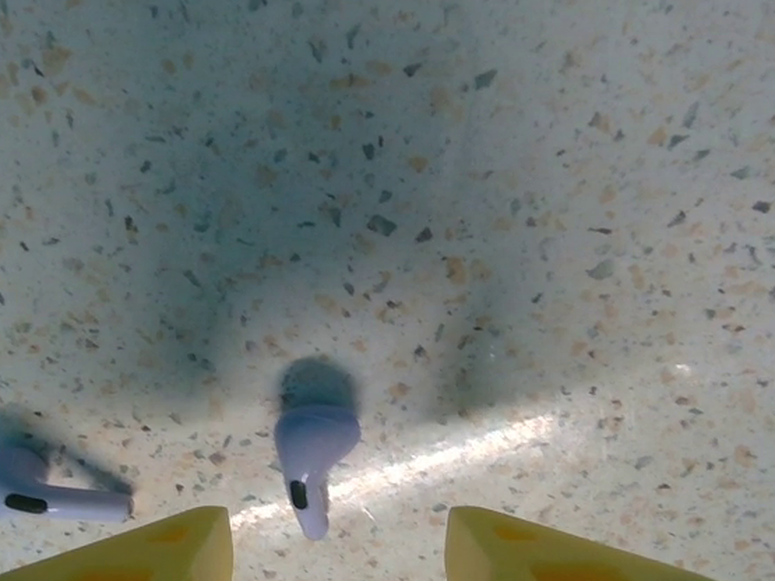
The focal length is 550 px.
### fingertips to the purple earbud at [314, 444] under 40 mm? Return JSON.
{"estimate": true}

